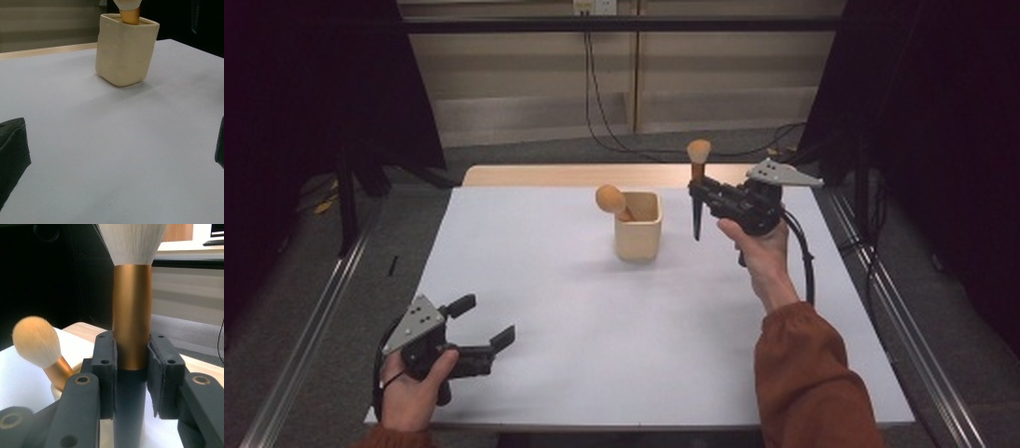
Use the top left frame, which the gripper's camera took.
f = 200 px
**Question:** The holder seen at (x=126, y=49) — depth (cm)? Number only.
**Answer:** 32

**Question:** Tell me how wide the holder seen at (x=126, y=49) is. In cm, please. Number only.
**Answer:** 9

